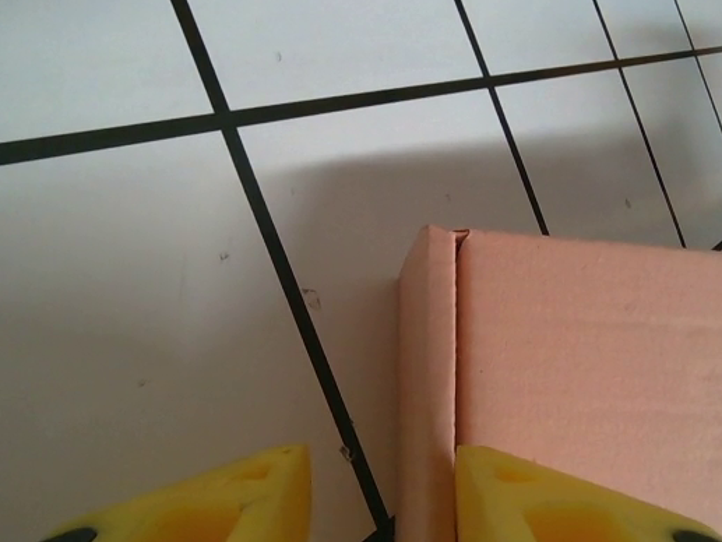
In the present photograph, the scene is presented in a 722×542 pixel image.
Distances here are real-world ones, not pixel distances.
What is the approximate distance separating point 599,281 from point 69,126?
0.11 m

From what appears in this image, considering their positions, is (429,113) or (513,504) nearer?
(513,504)

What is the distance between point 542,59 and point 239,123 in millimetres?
135

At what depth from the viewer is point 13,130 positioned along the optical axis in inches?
3.87

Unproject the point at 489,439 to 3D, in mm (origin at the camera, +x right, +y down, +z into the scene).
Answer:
(25, 32, 105)

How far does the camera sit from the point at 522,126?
19.1 cm

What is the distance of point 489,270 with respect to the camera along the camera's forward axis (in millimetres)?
111

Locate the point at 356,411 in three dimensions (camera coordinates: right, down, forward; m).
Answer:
(-0.001, 0.033, 0.128)

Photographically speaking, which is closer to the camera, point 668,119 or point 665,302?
point 665,302

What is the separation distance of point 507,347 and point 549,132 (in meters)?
0.12

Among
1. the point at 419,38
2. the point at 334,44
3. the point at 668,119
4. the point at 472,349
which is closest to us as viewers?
the point at 472,349

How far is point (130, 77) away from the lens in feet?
0.37

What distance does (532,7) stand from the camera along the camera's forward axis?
0.21 m

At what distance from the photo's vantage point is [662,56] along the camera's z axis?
0.911 ft

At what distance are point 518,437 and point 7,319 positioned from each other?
9.4 cm

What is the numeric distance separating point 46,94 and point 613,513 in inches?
4.54

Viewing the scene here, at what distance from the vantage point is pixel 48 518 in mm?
90

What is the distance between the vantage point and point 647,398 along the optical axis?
114mm

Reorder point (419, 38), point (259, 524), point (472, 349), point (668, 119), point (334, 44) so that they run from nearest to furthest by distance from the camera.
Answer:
point (259, 524) → point (472, 349) → point (334, 44) → point (419, 38) → point (668, 119)

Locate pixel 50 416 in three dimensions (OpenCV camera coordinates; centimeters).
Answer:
(-5.2, 2.4, 9.3)

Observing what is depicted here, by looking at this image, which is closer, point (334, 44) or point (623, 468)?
point (623, 468)

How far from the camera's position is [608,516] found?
0.07 metres

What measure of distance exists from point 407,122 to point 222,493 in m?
0.12
